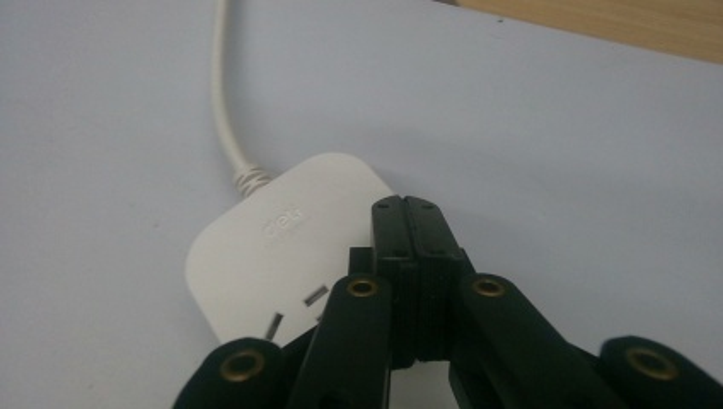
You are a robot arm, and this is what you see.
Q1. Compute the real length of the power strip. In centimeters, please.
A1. In real life, the power strip is about 6.8 centimetres long.

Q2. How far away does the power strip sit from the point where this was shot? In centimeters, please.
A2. The range from the camera to the power strip is 11.5 centimetres.

